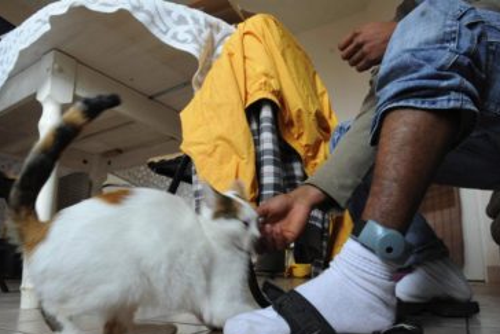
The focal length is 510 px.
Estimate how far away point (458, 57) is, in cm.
74.8
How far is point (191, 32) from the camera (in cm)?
132.7
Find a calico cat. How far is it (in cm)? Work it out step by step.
Pixel: (128, 249)
Edges: (10, 208), (249, 293)
Size in the image = √((249 - 10)² + (293 - 208)²) = 254 px
True size ≈ 41.9 cm
Depth = focal length × true size / size in the image = 510 × 41.9 / 254 = 84.1 cm
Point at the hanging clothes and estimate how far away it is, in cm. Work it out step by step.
Pixel: (250, 84)
Edges: (212, 183), (294, 40)
Size in the image = √((294 - 212)² + (183 - 40)²) = 165 px
True size ≈ 40.7 cm
Depth = focal length × true size / size in the image = 510 × 40.7 / 165 = 125.8 cm
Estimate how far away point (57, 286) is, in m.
0.786
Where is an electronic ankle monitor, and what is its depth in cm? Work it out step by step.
Pixel: (381, 241)
Edges: (355, 224), (407, 256)
Size in the image = √((407 - 355)² + (256 - 224)²) = 61 px
True size ≈ 8.7 cm
Depth = focal length × true size / size in the image = 510 × 8.7 / 61 = 72.7 cm
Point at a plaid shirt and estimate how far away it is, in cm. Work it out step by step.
Pixel: (280, 180)
Edges: (247, 107), (322, 267)
Size in the image = √((322 - 247)² + (267 - 107)²) = 177 px
True size ≈ 42.6 cm
Depth = focal length × true size / size in the image = 510 × 42.6 / 177 = 122.7 cm
